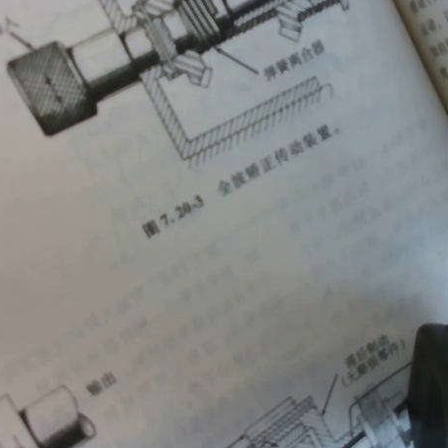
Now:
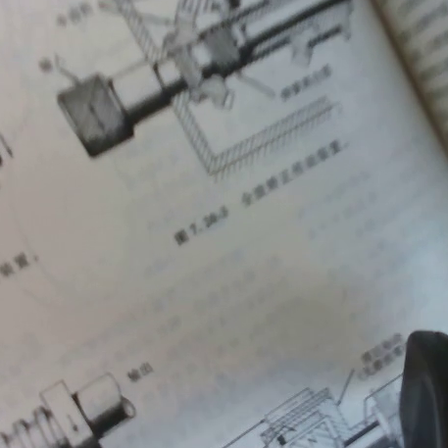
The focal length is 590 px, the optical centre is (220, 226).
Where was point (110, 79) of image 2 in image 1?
[70, 48]
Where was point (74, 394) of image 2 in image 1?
[22, 411]
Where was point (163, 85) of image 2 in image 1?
[131, 57]
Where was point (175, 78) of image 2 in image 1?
[146, 50]
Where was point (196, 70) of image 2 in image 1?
[170, 41]
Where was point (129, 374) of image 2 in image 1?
[89, 387]
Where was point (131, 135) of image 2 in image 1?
[94, 113]
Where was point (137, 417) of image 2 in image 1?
[97, 436]
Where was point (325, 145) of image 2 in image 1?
[313, 130]
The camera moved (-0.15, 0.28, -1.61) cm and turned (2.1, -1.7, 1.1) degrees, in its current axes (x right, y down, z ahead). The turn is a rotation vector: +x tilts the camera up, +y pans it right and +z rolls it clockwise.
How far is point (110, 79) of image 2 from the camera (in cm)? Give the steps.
Same point in image 1: (70, 48)
Lens distortion: small
Without the rotation = (70, 48) rotated by (-2.1, 1.7, -1.1) degrees = (87, 75)
Disparity in x = 87 − 110 = -23 px
Pixels from centre = 87 − 220 = -133 px
Depth = (focal length × move right − pixels from centre × move ahead) / disparity = (590 × (-0.15) − (-133) × (-1.61)) / (-23) = (-88.5 − 214.13) / (-23) = -302.63 / (-23) = 13.2 cm
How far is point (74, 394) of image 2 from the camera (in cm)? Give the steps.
Same point in image 1: (22, 411)
Lens distortion: small
Without the rotation = (22, 411) rotated by (-2.1, 1.7, -1.1) degrees = (43, 437)
Disparity in y = 437 − 394 = 43 px
Pixels from centre = 437 − 226 = 211 px
Depth = (focal length × move down − pixels from centre × move ahead) / disparity = (590 × 0.28 − 211 × (-1.61)) / 43 = (165.2 − (-339.71)) / 43 = 504.91 / 43 = 11.7 cm
